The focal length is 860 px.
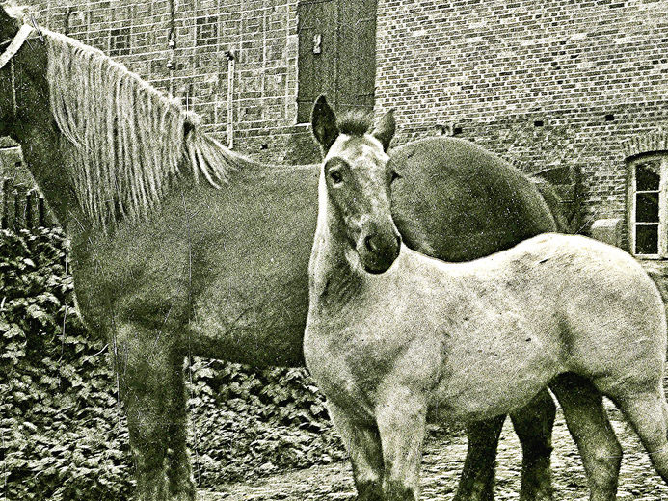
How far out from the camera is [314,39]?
465 cm

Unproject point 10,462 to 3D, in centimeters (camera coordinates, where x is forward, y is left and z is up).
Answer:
(519, 198, -130)

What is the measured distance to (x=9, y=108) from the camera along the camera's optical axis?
3967mm

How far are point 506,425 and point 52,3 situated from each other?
13.6 ft

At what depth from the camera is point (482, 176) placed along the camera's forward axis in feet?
13.2

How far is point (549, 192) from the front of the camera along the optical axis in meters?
4.30

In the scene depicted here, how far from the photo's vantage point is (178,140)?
4.02 meters

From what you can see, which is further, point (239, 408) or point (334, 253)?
point (239, 408)

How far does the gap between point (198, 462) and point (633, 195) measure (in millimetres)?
3050

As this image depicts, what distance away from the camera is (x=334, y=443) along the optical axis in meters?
5.85

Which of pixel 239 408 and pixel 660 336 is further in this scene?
pixel 239 408

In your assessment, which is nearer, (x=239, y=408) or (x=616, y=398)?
(x=616, y=398)

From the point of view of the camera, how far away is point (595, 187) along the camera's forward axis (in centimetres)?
448

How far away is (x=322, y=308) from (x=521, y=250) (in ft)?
2.85

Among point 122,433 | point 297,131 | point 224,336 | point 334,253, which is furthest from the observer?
point 122,433

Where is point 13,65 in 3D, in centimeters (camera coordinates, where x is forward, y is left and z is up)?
(390, 146, 84)

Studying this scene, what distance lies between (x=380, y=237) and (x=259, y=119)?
212 centimetres

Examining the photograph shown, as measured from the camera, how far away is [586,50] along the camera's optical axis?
4.36m

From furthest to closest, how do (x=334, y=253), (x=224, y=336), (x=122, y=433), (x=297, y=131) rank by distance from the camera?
(x=122, y=433) > (x=297, y=131) > (x=224, y=336) > (x=334, y=253)

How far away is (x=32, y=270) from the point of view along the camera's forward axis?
5.80 metres

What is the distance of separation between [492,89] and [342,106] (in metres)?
0.78

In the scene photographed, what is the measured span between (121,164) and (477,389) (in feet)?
6.31

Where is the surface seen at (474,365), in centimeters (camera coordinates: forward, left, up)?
(330, -54, -44)
